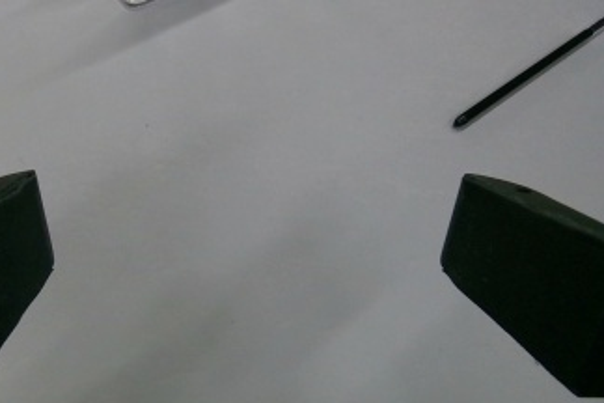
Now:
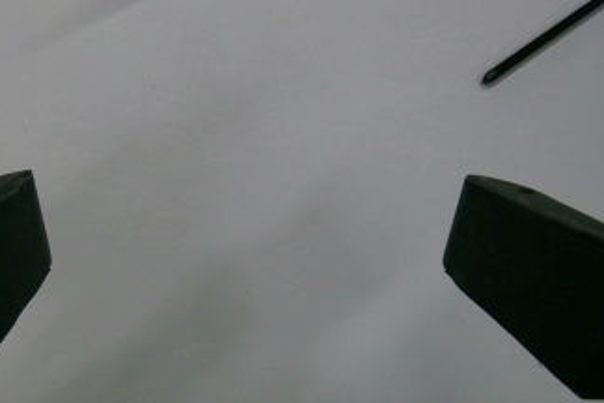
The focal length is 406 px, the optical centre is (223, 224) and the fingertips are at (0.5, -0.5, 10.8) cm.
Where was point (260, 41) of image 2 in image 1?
[248, 86]
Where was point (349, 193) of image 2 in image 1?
[331, 225]
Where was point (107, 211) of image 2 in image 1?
[99, 242]
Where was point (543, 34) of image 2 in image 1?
[510, 81]
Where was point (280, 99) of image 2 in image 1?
[266, 139]
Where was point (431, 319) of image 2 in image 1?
[415, 340]
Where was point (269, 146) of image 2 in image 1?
[255, 182]
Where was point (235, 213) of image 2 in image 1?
[222, 244]
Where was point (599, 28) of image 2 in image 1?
[559, 77]
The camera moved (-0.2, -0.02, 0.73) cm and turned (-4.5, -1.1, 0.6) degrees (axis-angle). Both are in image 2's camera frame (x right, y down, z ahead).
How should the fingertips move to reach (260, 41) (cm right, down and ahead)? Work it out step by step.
Same point in image 1: (248, 86)
Lens distortion: small
Without the rotation = (248, 86) rotated by (4.5, 1.1, -0.6) degrees = (255, 49)
Disparity in y = 49 - 41 = 8 px, too small to triangulate
Estimated depth ≈ 20.1 cm
Right of the camera = (x - centre x) * depth / focal length = (260 - 223) * 20.1 / 406 = 1.8 cm
Down from the camera = (y - centre y) * depth / focal length = (41 - 224) * 20.1 / 406 = -9.1 cm
From the fingertips = (right, down, depth) - fingertips = (1.8, -9.1, 20.1) - (0.5, -0.5, 10.8) = (1.3, -8.6, 9.3) cm
Is that point where the fingertips would close? no
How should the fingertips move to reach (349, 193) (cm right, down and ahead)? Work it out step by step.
Same point in image 1: (331, 225)
Lens distortion: small
Without the rotation = (331, 225) rotated by (4.5, 1.1, -0.6) degrees = (340, 192)
Disparity in x = 340 - 349 = -9 px, too small to triangulate
Estimated depth ≈ 16.8 cm
Right of the camera = (x - centre x) * depth / focal length = (349 - 223) * 16.8 / 406 = 5.2 cm
Down from the camera = (y - centre y) * depth / focal length = (193 - 224) * 16.8 / 406 = -1.3 cm
From the fingertips = (right, down, depth) - fingertips = (5.2, -1.3, 16.8) - (0.5, -0.5, 10.8) = (4.7, -0.8, 6.0) cm
Is that point where the fingertips would close? no
